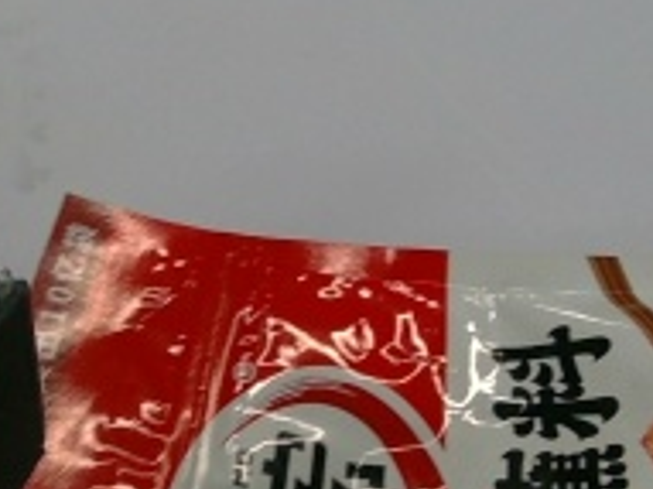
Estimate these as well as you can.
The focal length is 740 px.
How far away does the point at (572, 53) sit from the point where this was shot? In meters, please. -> Depth: 0.261 m.
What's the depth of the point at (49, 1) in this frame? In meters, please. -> About 0.311 m from the camera.
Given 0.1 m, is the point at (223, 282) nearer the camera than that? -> No
